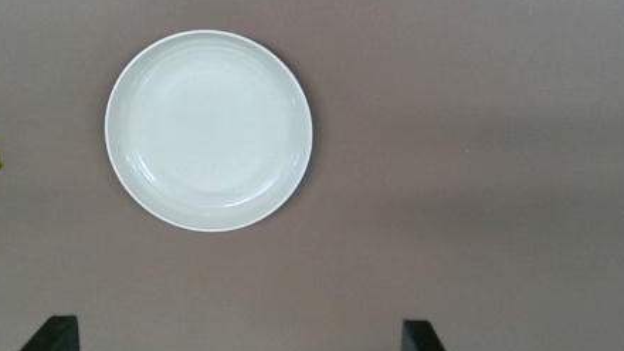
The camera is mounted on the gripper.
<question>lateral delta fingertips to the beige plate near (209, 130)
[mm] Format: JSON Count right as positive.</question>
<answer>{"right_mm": -57}</answer>
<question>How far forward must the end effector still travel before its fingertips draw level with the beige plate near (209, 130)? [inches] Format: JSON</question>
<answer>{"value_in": 15.2}</answer>
